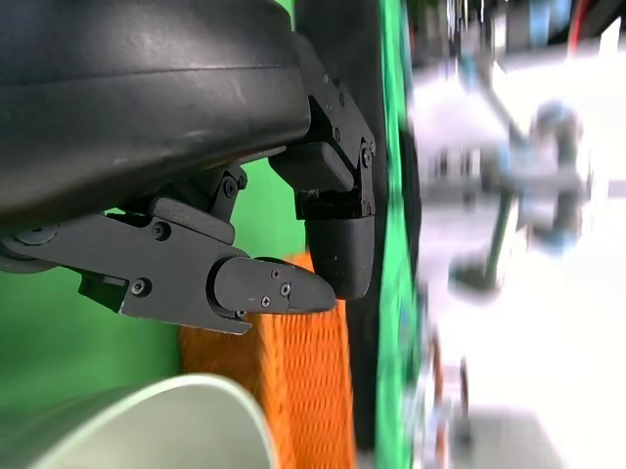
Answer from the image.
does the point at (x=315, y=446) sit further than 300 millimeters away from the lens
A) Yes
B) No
A
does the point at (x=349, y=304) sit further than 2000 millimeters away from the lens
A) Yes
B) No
B
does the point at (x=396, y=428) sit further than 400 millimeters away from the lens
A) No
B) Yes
B
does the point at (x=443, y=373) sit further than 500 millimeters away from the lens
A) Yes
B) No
A
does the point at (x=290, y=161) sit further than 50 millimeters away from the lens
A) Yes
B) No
A
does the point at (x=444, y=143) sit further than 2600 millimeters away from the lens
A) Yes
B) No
B
